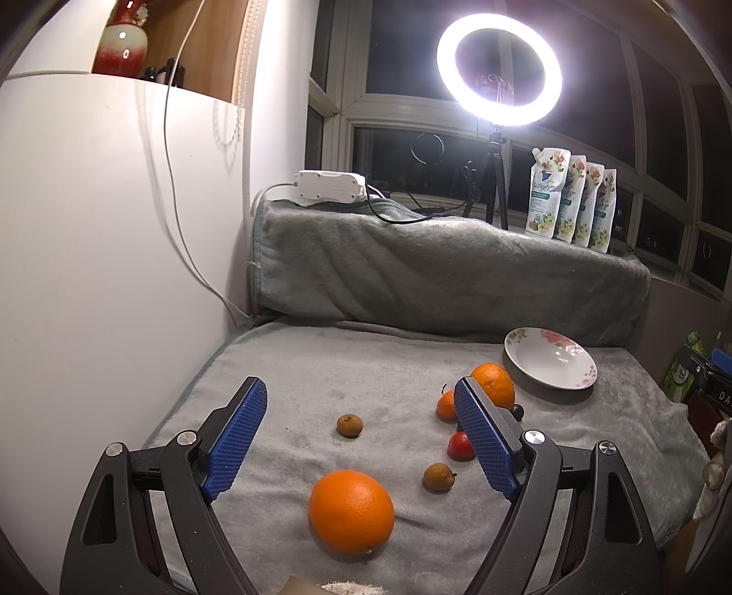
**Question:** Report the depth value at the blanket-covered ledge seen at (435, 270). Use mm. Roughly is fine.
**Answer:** 425

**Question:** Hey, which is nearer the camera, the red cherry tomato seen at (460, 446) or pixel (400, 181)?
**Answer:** red cherry tomato seen at (460, 446)

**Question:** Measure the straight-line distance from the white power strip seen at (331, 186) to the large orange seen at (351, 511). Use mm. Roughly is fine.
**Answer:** 450

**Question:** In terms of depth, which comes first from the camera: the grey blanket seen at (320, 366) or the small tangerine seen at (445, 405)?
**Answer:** small tangerine

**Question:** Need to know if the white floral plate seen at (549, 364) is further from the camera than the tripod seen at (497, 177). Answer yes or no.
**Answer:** no

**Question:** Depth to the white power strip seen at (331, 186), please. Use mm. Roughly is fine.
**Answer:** 446

